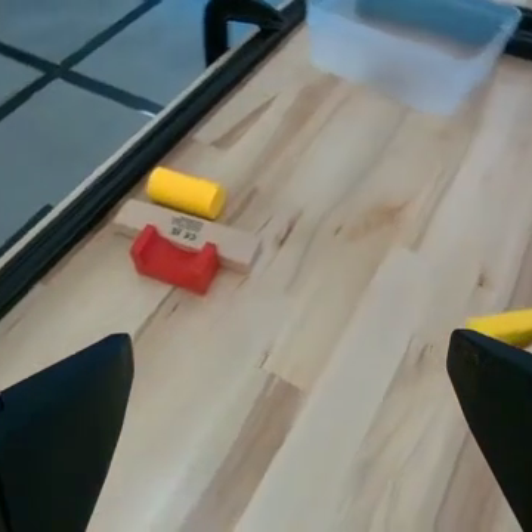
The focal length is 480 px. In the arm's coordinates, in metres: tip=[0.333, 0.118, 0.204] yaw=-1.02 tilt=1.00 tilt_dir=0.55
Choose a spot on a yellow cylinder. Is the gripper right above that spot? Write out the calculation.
Yellow cylinder: at (183, 192)
Spot straight below the gripper: (266, 525)
Gap right in the picture ≈ -0.063 m
Gap up in the picture ≈ 0.247 m
Picture right, in the arm's axes = (cos(yaw), sin(yaw)) = (cos(-1.02), sin(-1.02)) = (0.523, -0.852)
Picture up, in the arm's axes = (-sin(yaw), cos(yaw)) = (0.852, 0.523)
Move = gap right × picture right + gap up × picture up = -0.063 × (0.523, -0.852) + 0.247 × (0.852, 0.523) = (0.177, 0.183) m
New position = tip + move = (0.333, 0.118) + (0.177, 0.183) = (0.510, 0.301) m
Length of the move = √(0.177² + 0.183²) = 0.255 m
Lined up (within 0.02 m)? 0.255 ≥ 0.02, so no
